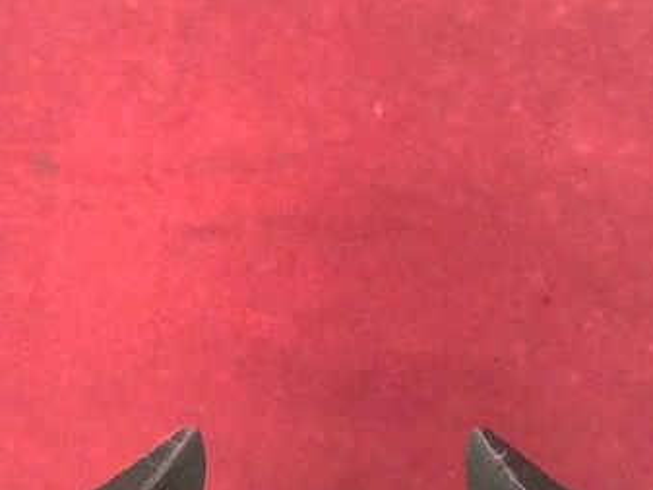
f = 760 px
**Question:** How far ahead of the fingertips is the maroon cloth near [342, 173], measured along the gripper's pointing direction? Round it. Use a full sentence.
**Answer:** The remaining forward travel before the fingers are even with the maroon cloth near [342, 173] is 8 cm.

